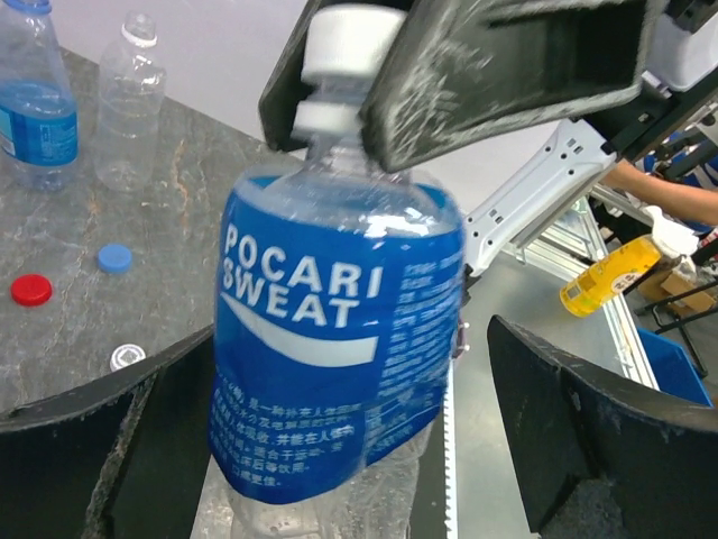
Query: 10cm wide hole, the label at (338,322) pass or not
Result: yes
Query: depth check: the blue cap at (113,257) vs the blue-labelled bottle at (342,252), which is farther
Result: blue cap
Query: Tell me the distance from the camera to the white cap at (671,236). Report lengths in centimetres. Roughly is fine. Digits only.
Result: 69
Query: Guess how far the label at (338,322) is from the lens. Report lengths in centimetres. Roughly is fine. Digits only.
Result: 8
